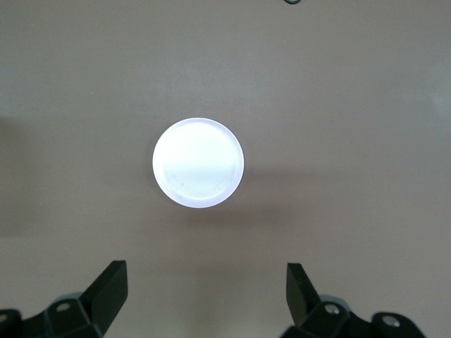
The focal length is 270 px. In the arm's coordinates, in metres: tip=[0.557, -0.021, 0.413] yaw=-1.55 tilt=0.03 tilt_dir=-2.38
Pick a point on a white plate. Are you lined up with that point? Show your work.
White plate: at (198, 163)
Spot straight below the gripper: (216, 172)
Error right in the image ≈ -0.038 m
Error up in the image ≈ 0.019 m
Image right, in the arm's axes = (cos(yaw), sin(yaw)) = (cos(-1.55), sin(-1.55)) = (0.021, -1.000)
Image up, in the arm's axes = (-sin(yaw), cos(yaw)) = (1.000, 0.021)
Move = error right * image right + error up * image up = -0.038 * (0.021, -1.000) + 0.019 * (1.000, 0.021) = (0.018, 0.038) m
Goal = tip + move = (0.557, -0.021) + (0.018, 0.038) = (0.575, 0.017) m
Length of the move = sqrt(0.018^2 + 0.038^2) = 0.042 m
Lined up (within 0.02 m)? 0.042 >= 0.02, so no
